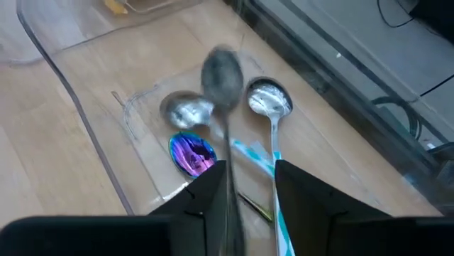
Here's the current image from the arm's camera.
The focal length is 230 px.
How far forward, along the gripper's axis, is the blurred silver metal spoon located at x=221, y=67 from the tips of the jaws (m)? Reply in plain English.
Measured along the approach axis, the fingertips are short of the blurred silver metal spoon located at x=221, y=67 by 0.131 m.
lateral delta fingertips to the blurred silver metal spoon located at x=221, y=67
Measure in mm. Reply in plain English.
The lateral offset of the blurred silver metal spoon located at x=221, y=67 from the gripper fingertips is 17 mm to the left.
